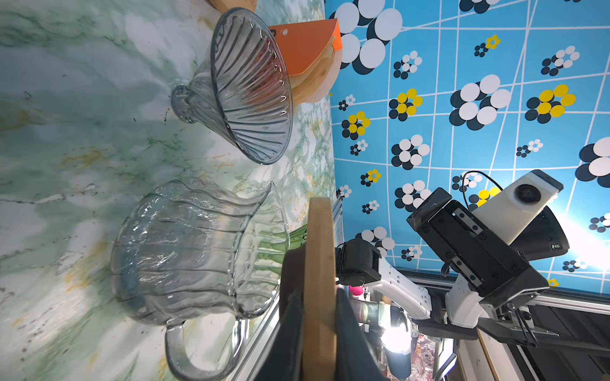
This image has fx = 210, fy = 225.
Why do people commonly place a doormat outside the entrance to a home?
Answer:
A doormat allows people to wipe dirt and moisture from their shoes before they enter.
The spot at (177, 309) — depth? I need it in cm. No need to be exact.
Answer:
Its depth is about 14 cm.
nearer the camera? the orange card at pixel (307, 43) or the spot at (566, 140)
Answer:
The orange card at pixel (307, 43) is nearer the lens.
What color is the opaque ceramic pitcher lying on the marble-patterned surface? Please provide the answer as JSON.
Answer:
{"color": null, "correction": "The pitcher is not opaque ceramic; it is transparent and colorless, with a ribbed, glass-like appearance."}
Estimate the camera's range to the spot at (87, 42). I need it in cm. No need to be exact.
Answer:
Around 14 cm.
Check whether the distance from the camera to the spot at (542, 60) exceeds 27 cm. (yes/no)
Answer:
Yes
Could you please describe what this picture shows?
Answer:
The picture shows a wide-angle view of a marble-patterned surface holding a clear ribbed pitcher and a clear flared vessel, with a blue floral-patterned wall and black and white equipment to the right.
